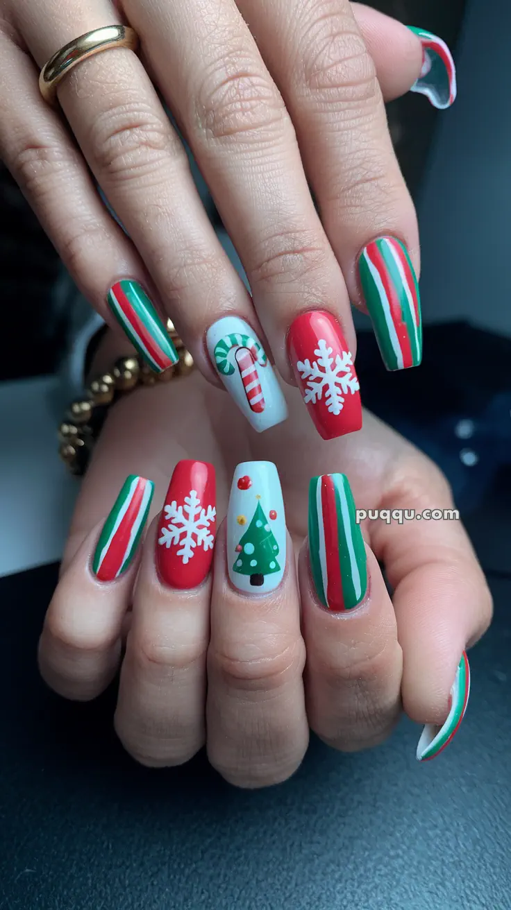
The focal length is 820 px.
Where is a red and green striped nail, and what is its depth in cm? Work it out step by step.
Position in the image: (336, 543)
Endpoints: (327, 474), (344, 609)
Size in the image = √((344 − 327)² + (609 − 474)²) = 136 px
True size ≈ 2.4 cm
Depth = focal length × true size / size in the image = 820 × 2.4 / 136 = 14.5 cm
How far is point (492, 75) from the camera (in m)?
0.20
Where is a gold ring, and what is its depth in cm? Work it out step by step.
Position in the image: (82, 54)
Endpoints: (39, 83), (132, 28)
Size in the image = √((132 − 39)² + (83 − 28)²) = 108 px
True size ≈ 1.9 cm
Depth = focal length × true size / size in the image = 820 × 1.9 / 108 = 14.4 cm
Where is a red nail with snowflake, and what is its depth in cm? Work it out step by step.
Position in the image: (325, 374)
Endpoints: (308, 313), (342, 435)
Size in the image = √((342 − 308)² + (435 − 313)²) = 127 px
True size ≈ 2.3 cm
Depth = focal length × true size / size in the image = 820 × 2.3 / 127 = 14.9 cm
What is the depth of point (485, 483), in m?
0.19
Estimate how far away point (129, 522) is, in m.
0.16
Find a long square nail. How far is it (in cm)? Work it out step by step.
Position in the image: (256, 528)
Endpoints: (256, 461), (256, 594)
Size in the image = 594 − 461 = 133 px
True size ≈ 2.3 cm
Depth = focal length × true size / size in the image = 820 × 2.3 / 133 = 14.2 cm
